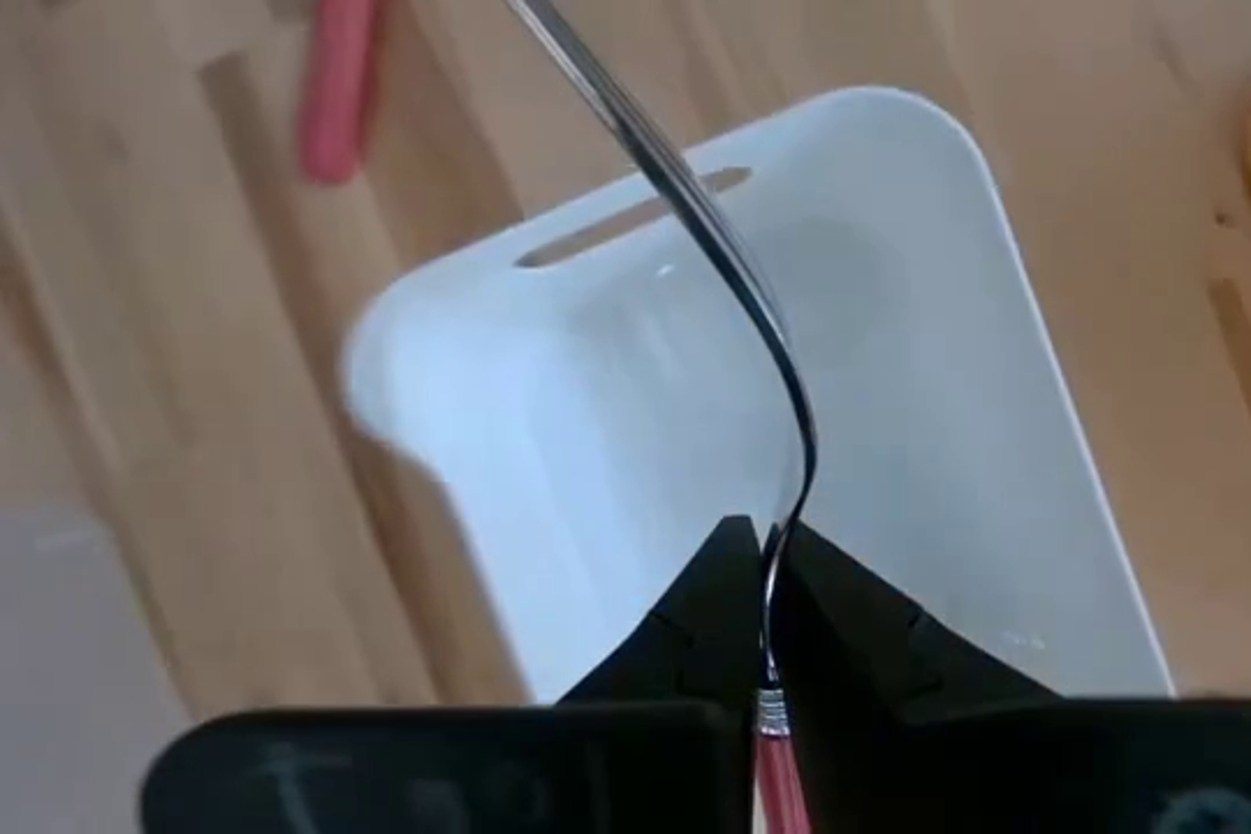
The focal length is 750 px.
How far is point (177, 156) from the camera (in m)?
0.244
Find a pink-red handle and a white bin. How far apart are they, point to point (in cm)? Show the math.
Pink-red handle: at (332, 107), depth ≈ 23.3 cm
White bin: at (564, 381), depth ≈ 22.8 cm
Offset in the image plane ≈ 11.3 cm
Depth offset = 23.3 - 22.8 = 0.5 cm
Total distance = √(offset in the image plane² + depth offset²) = √(11.3² + 0.5²) = 11.3 cm
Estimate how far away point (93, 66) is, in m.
0.244
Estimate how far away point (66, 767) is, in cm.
27.2
